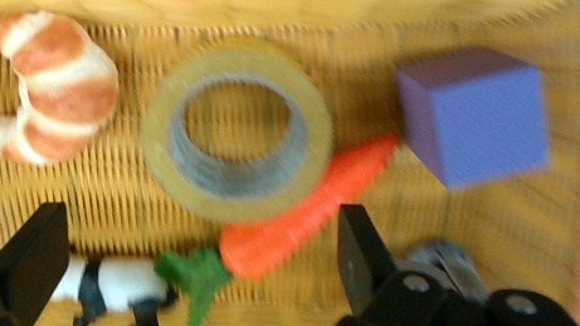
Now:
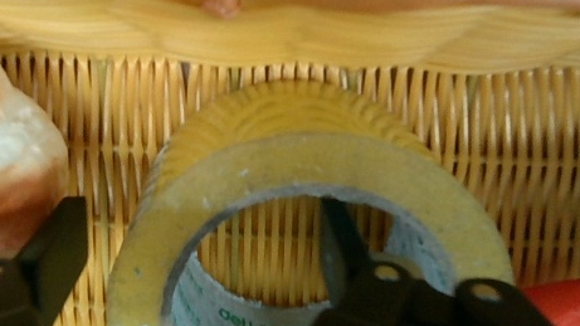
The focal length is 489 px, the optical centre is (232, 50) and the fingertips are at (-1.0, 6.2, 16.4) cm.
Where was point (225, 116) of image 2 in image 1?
[196, 50]
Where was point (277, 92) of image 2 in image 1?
[225, 41]
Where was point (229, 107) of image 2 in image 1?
[199, 49]
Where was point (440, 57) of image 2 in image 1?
[304, 18]
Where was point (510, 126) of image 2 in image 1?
[351, 56]
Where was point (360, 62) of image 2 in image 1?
[265, 22]
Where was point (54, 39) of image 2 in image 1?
[109, 16]
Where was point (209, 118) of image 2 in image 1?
[189, 55]
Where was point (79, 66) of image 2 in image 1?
[121, 31]
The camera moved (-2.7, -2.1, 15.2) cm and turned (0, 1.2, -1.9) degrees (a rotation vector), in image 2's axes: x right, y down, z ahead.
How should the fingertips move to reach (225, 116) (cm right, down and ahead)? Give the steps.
Match in image 1: (196, 50)
Lens distortion: small
With the camera's turn undone = (196, 50) rotated by (0, -1.2, 1.9) degrees = (186, 49)
Shift in y = 49 - 116 = -67 px
Pixels from centre = 49 - 50 = -1 px
Depth = (focal length · move down - pixels from centre · move ahead) / shift = (489 · (-2.1) - (-1) · 15.2) / (-67) = (-1026.9 - (-15.2)) / (-67) = -1011.7 / (-67) = 15.1 cm
Right of the camera = (x - centre x) · depth / focal length = (225 - 232) · 15.1 / 489 = -0.2 cm
Down from the camera = (y - centre y) · depth / focal length = (116 - 50) · 15.1 / 489 = 2.0 cm
From the fingertips = (right, down, depth) - fingertips = (-0.2, 2.0, 15.1) - (-1.0, 6.2, 16.4) = (0.8, -4.2, -1.3) cm
Is that point where the fingertips would close? no
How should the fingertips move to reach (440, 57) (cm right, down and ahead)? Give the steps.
Match in image 1: (304, 18)
Lens distortion: small
With the camera's turn undone = (304, 18) rotated by (0, -1.2, 1.9) degrees = (295, 20)
Shift in x = 295 - 440 = -145 px
Pixels from centre = 295 - 232 = 63 px
Depth = (focal length · move right - pixels from centre · move ahead) / shift = (489 · (-2.7) - 63 · 15.2) / (-145) = (-1320.3 - 957.6) / (-145) = -2277.9 / (-145) = 15.7 cm
Right of the camera = (x - centre x) · depth / focal length = (440 - 232) · 15.7 / 489 = 6.7 cm
Down from the camera = (y - centre y) · depth / focal length = (57 - 50) · 15.7 / 489 = 0.2 cm
From the fingertips = (right, down, depth) - fingertips = (6.7, 0.2, 15.7) - (-1.0, 6.2, 16.4) = (7.7, -6.0, -0.7) cm
Is that point where the fingertips would close? no
